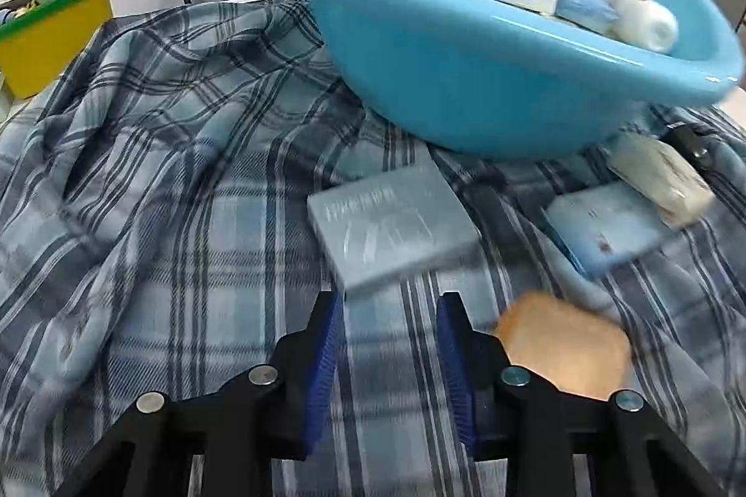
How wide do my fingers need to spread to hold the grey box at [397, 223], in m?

0.05

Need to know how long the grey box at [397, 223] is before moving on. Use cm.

6

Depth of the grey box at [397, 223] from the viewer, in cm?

16

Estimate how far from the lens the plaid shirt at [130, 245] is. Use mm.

121

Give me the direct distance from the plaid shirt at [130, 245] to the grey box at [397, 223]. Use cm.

11

